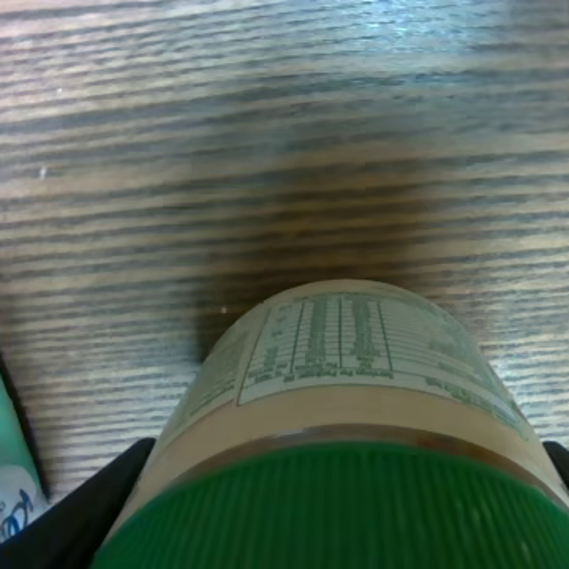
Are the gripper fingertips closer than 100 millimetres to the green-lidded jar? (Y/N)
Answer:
Y
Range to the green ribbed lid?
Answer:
~52 millimetres
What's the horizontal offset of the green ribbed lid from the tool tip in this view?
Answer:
left: 2 millimetres
